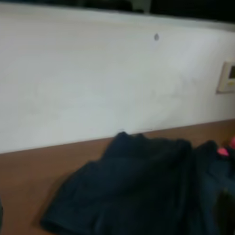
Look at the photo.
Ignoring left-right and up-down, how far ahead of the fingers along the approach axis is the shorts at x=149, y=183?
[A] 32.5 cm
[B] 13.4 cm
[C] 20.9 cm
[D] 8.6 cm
A

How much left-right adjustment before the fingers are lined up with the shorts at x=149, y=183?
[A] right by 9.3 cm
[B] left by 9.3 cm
A

